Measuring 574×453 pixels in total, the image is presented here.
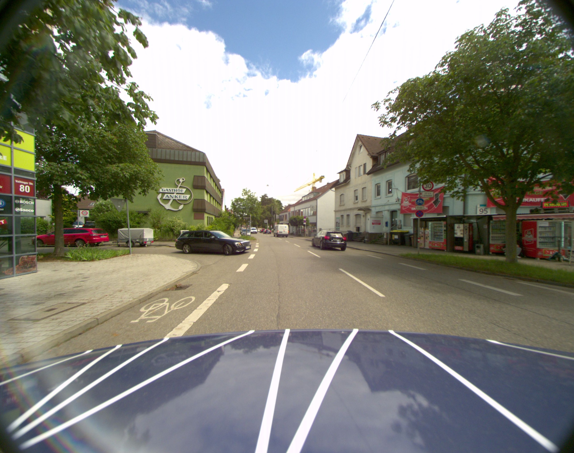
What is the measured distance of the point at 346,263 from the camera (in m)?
9.47

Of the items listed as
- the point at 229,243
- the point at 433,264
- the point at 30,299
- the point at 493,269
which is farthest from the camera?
the point at 229,243

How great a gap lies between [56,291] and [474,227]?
65.2ft

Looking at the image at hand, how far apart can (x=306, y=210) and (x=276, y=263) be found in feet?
121

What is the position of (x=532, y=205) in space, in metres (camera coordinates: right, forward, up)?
(14.42, 11.91, 1.37)

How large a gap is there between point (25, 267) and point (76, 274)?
1260 millimetres

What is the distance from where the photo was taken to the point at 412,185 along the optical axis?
18.2m

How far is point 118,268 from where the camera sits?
8.77 metres

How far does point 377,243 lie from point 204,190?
67.5 ft

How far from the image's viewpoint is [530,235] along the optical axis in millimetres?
10423

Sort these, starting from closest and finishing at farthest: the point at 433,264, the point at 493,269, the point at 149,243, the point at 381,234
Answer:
the point at 493,269
the point at 433,264
the point at 149,243
the point at 381,234

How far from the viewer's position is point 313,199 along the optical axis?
40.0m

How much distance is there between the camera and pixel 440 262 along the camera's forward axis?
947 centimetres

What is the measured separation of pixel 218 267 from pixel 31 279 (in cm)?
599

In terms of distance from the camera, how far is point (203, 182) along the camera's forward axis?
24650mm

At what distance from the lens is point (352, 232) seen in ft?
78.6

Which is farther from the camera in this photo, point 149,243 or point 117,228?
point 117,228

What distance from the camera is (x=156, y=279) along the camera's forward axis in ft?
23.1

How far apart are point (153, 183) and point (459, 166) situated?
623 inches

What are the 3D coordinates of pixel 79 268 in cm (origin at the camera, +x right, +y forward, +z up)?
(-876, 844, -168)

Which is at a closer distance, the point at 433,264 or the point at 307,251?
the point at 433,264

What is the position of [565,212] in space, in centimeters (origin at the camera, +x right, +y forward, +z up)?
(1450, 1054, 88)

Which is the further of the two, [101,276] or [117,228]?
[117,228]
